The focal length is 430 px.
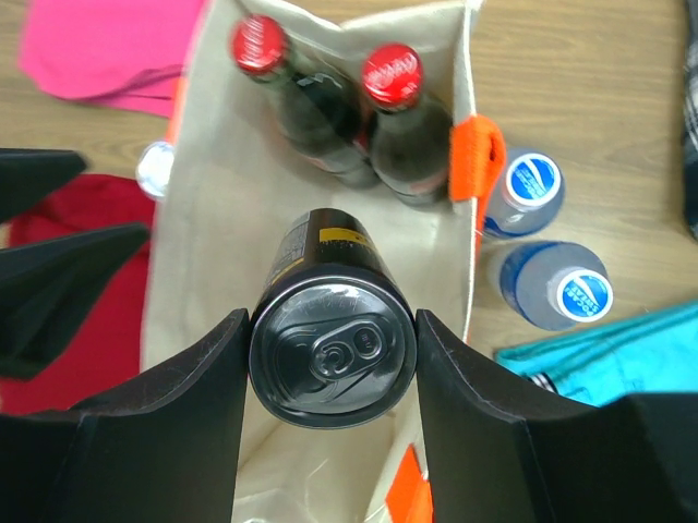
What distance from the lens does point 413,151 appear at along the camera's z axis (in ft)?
0.821

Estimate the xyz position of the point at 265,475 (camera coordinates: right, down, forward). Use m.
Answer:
(-0.058, 0.143, 0.287)

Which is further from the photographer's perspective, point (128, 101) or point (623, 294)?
point (128, 101)

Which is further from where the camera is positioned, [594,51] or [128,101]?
[128,101]

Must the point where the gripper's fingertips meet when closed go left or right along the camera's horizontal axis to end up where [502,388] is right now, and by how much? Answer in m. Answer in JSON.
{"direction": "right", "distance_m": 0.034}

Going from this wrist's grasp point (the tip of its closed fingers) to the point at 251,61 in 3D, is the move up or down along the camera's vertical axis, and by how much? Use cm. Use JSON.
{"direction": "up", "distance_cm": 11.3}

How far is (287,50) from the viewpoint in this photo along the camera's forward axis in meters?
0.197

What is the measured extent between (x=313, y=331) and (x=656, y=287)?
16.65 inches

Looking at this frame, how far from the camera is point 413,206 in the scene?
441 mm

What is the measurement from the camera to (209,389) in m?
0.095

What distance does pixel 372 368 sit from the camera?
0.442 feet

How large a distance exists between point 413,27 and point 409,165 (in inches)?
3.12

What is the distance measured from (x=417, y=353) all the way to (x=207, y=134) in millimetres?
191

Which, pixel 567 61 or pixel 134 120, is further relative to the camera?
pixel 134 120

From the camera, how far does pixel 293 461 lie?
11.90 inches

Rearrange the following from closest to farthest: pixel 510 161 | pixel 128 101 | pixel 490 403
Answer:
pixel 490 403 < pixel 510 161 < pixel 128 101

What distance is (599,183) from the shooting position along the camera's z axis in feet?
1.396

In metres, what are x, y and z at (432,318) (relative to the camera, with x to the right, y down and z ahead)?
(0.025, 0.017, 0.131)

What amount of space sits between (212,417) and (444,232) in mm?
365

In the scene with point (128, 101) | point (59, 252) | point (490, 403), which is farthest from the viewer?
point (128, 101)

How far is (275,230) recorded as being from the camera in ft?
1.221

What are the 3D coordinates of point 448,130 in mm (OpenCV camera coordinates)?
(58, -80, 255)

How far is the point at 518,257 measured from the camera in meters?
0.309

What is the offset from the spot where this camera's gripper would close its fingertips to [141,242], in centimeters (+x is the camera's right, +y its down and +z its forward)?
(-10.1, -3.0, 6.7)

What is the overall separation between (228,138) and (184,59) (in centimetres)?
26.8

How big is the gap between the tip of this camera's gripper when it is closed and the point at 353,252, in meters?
0.025

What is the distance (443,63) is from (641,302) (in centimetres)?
33.8
